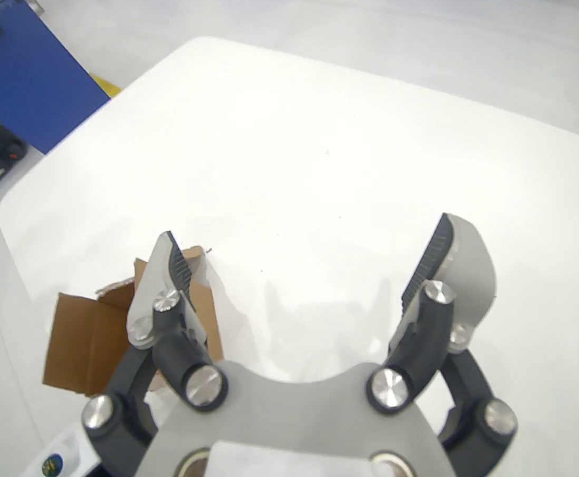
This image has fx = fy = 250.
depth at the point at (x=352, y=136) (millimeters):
352
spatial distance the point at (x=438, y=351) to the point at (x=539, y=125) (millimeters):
412
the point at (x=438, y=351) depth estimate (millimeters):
69
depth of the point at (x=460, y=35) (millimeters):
1384
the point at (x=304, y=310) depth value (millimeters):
269
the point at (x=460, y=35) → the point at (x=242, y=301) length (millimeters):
2063
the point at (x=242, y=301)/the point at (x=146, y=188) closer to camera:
point at (x=242, y=301)
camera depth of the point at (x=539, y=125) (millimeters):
298
